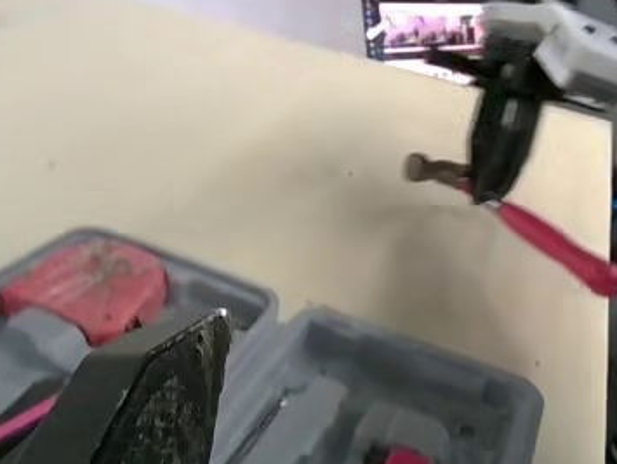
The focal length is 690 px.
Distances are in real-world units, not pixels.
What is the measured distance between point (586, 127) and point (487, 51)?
0.295m

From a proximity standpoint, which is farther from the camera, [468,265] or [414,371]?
[468,265]

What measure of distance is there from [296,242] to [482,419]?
0.157 meters

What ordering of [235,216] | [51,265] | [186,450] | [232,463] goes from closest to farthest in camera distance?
[186,450] → [232,463] → [51,265] → [235,216]

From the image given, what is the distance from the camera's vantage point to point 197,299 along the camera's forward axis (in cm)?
31.2

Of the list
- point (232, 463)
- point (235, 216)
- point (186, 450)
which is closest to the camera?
point (186, 450)

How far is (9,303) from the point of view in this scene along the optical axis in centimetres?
29.6

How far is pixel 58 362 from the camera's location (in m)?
0.269

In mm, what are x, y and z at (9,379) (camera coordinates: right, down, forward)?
(-108, 54, 261)

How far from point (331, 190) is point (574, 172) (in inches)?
8.18

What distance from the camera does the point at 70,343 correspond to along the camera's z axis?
27.6cm

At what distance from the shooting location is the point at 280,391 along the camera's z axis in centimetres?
26.4

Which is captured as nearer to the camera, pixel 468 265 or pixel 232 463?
pixel 232 463

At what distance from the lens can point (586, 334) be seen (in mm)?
337

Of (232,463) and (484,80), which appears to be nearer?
(232,463)

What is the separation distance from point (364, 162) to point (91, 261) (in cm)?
22.5

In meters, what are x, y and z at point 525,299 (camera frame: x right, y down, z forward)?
(0.119, 0.037, 0.359)

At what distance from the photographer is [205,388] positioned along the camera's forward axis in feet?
0.311

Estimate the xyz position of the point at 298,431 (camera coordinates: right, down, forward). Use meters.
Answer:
(-0.003, 0.073, 0.247)

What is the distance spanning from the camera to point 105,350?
0.263 feet

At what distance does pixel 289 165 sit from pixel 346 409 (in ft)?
0.772

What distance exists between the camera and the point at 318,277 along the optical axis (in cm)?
35.7

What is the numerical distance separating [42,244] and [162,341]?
266mm
